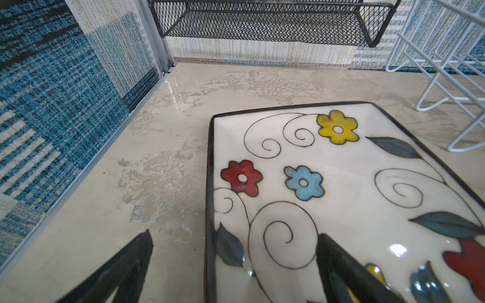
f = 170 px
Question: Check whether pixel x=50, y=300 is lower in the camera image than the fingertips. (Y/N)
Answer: Y.

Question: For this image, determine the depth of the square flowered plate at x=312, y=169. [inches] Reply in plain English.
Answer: Around 6.5 inches.

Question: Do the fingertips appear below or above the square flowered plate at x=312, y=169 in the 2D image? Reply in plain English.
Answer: The fingertips appear below the square flowered plate at x=312, y=169 in the 2D image.

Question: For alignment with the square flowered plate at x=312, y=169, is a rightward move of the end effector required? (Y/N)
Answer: Y

